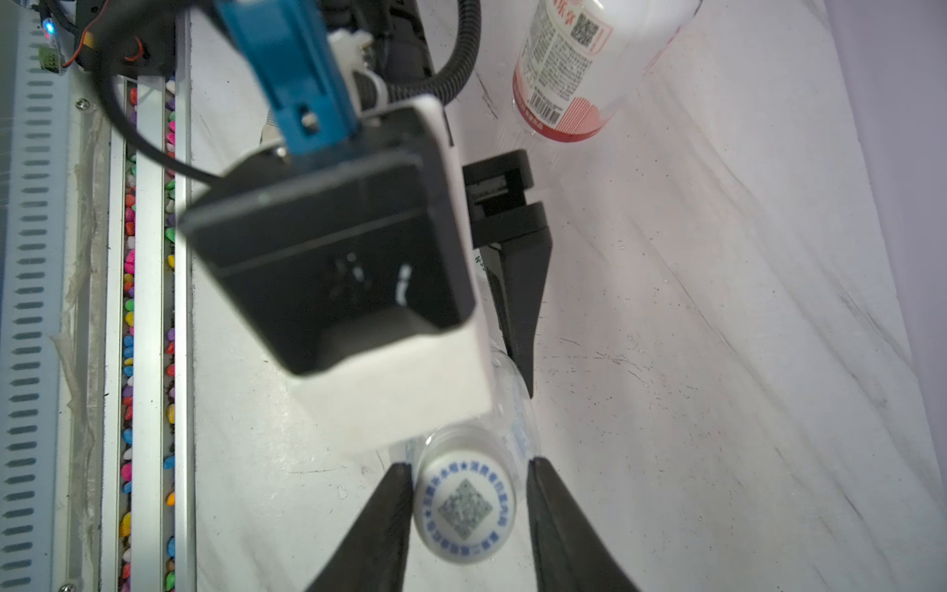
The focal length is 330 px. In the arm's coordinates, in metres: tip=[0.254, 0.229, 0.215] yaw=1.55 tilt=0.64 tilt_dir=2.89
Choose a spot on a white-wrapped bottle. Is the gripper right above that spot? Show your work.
White-wrapped bottle: pixel (468, 461)
Spot straight below the gripper: (470, 478)
Offset right in the image ~ -0.001 m
Offset up in the image ~ 0.006 m
Image right, in the arm's axes = (cos(yaw), sin(yaw)) = (cos(1.55), sin(1.55)) = (0.021, 1.000)
Image up, in the arm's axes = (-sin(yaw), cos(yaw)) = (-1.000, 0.021)
Move = offset right * image right + offset up * image up = -0.001 * (0.021, 1.000) + 0.006 * (-1.000, 0.021) = (-0.006, -0.001) m
Goal = tip + move = (0.254, 0.229) + (-0.006, -0.001) = (0.248, 0.228) m
Distance to move = sqrt((-0.006)**2 + (-0.001)**2) = 0.006 m
Lined up (within 0.02 m)? 0.006 < 0.02, so yes
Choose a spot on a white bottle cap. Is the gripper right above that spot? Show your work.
White bottle cap: pixel (465, 498)
Spot straight below the gripper: (470, 478)
Offset right in the image ~ -0.002 m
Offset up in the image ~ -0.004 m
Image right, in the arm's axes = (cos(yaw), sin(yaw)) = (cos(1.55), sin(1.55)) = (0.021, 1.000)
Image up, in the arm's axes = (-sin(yaw), cos(yaw)) = (-1.000, 0.021)
Move = offset right * image right + offset up * image up = -0.002 * (0.021, 1.000) + (-0.004) * (-1.000, 0.021) = (0.004, -0.002) m
Goal = tip + move = (0.254, 0.229) + (0.004, -0.002) = (0.258, 0.227) m
Distance to move = sqrt(0.004**2 + (-0.002)**2) = 0.004 m
Lined up (within 0.02 m)? 0.004 < 0.02, so yes
